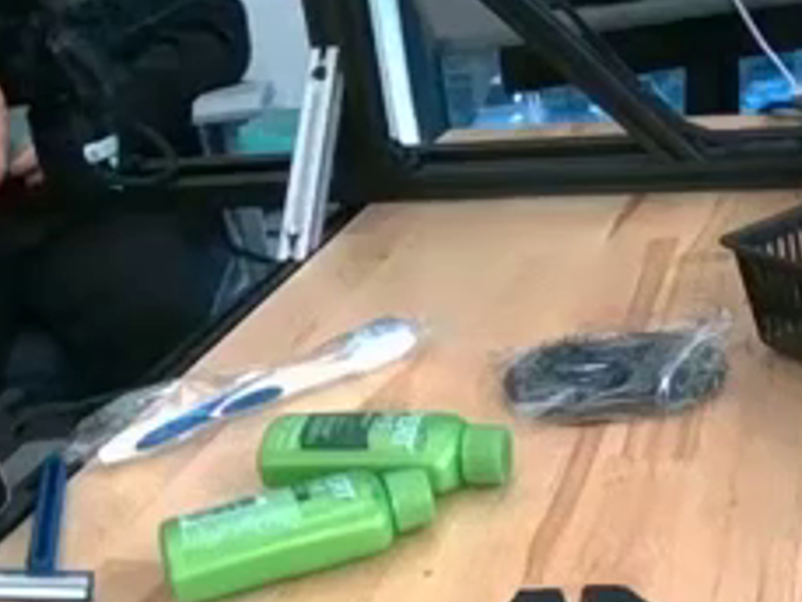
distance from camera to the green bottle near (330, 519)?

40.6 centimetres

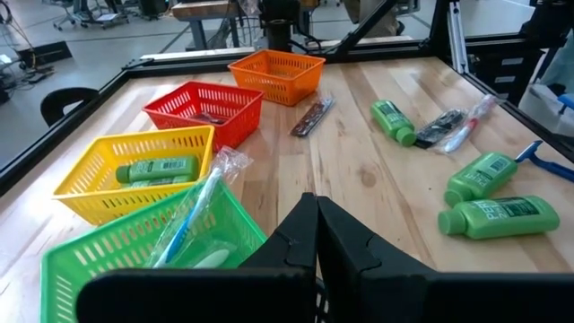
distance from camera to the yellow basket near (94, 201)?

31.2 centimetres

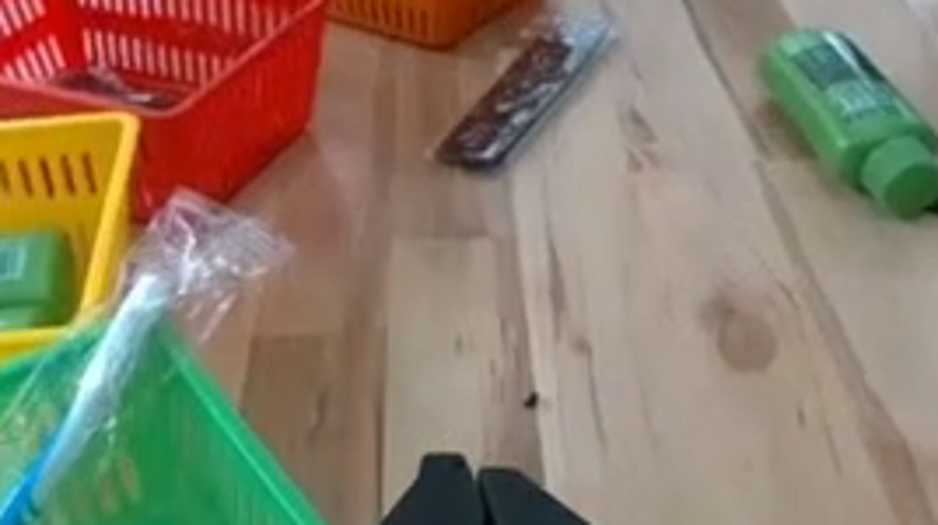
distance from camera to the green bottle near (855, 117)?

43.1 centimetres

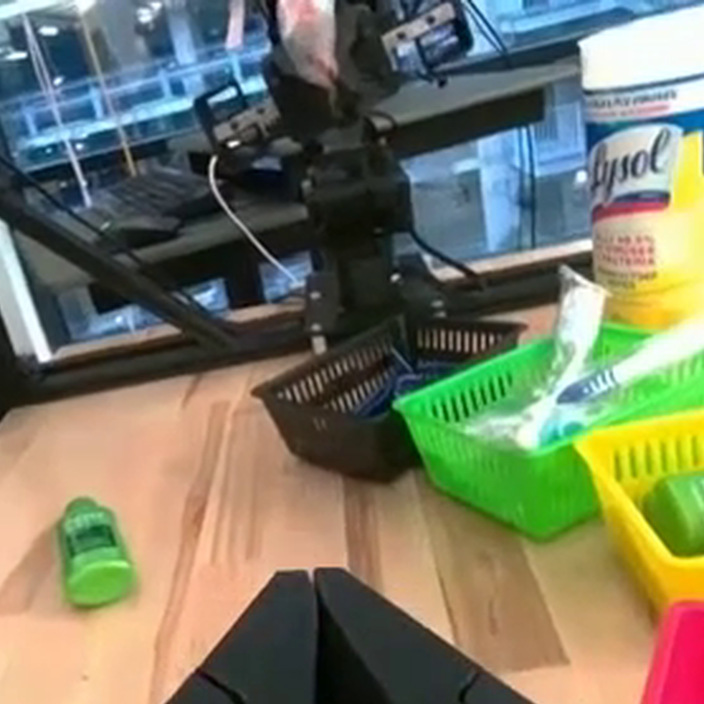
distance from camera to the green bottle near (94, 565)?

45.6 centimetres

